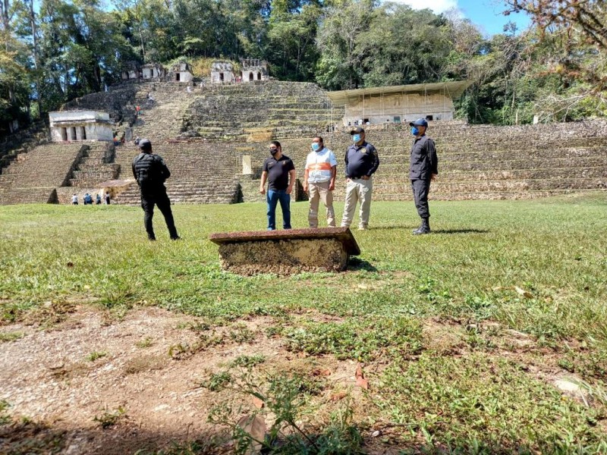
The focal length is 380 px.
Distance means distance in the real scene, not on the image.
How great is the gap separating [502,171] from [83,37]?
179 feet

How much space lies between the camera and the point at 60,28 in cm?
4719

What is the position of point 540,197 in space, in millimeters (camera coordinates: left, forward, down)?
(-9450, 15203, -1194)

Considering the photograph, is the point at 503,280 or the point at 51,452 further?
the point at 503,280

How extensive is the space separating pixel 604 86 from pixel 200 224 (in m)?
9.23

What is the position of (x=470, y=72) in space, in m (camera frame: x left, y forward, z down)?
(-15.10, 34.44, -14.01)

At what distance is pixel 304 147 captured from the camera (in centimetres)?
2517

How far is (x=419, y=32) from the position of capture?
40531mm

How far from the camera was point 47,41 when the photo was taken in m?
46.2

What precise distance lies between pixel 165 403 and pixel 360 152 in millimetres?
5311

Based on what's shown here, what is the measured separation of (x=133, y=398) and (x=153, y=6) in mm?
70810

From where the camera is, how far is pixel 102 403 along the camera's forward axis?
5.14 ft

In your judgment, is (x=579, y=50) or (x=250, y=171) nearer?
(x=579, y=50)

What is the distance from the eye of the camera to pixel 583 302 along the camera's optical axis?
2459 millimetres

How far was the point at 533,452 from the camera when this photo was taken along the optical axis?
1.25 meters

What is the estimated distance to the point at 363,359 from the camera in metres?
1.88

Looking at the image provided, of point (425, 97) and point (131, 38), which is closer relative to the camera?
point (425, 97)

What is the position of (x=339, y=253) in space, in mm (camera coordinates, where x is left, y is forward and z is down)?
(-338, 3580, 246)

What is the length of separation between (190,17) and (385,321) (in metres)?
68.5

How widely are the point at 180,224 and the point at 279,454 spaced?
793 centimetres

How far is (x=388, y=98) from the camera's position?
30250mm

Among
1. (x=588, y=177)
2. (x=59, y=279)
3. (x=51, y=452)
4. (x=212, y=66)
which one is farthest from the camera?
(x=212, y=66)

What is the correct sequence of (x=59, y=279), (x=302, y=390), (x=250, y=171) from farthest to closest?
(x=250, y=171) > (x=59, y=279) > (x=302, y=390)
